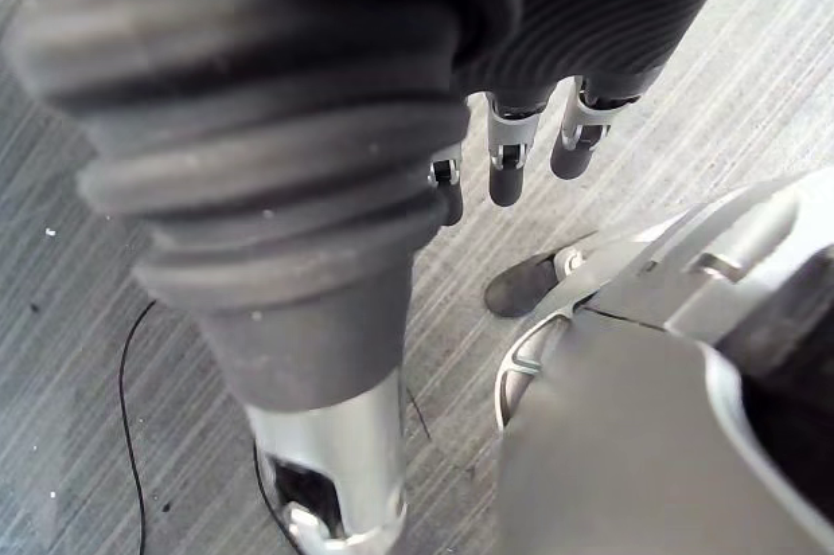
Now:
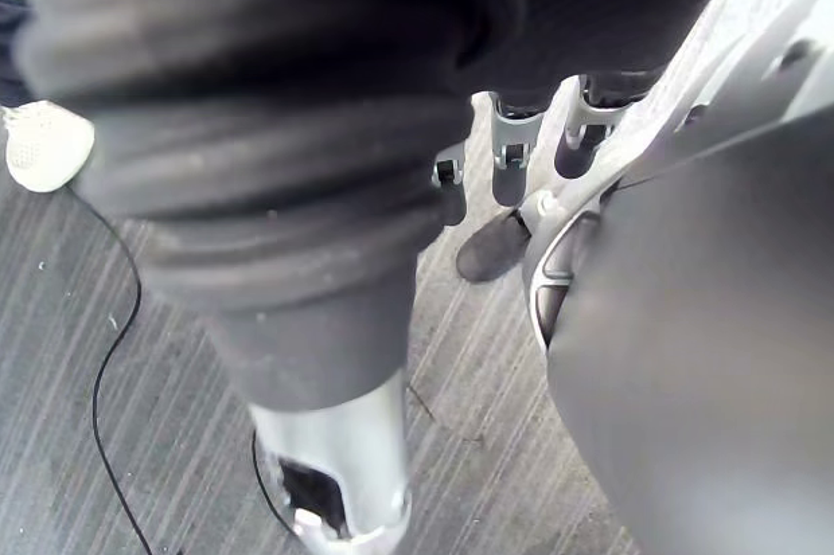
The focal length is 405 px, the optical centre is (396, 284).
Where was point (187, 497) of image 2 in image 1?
[187, 455]
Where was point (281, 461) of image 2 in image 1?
on the gripper
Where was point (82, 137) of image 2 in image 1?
hidden
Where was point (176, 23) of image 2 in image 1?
on the gripper
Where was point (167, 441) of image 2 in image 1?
[181, 398]
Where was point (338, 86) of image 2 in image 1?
on the gripper
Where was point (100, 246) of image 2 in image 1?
hidden
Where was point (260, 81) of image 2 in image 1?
on the gripper
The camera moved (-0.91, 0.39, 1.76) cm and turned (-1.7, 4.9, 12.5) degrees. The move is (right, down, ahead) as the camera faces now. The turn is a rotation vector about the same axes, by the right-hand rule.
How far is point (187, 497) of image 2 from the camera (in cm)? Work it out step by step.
Match in image 1: (187, 455)
Lens distortion: small
With the camera's turn undone = (187, 455) rotated by (1.7, -4.9, -12.5) degrees = (188, 494)
Disparity in y = 494 - 497 = -3 px, too small to triangulate
Depth by eye: about 63.5 cm
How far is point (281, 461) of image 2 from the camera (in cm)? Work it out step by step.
Match in image 1: it moves with the camera, so can't triangulate
Depth by eye: about 6.3 cm
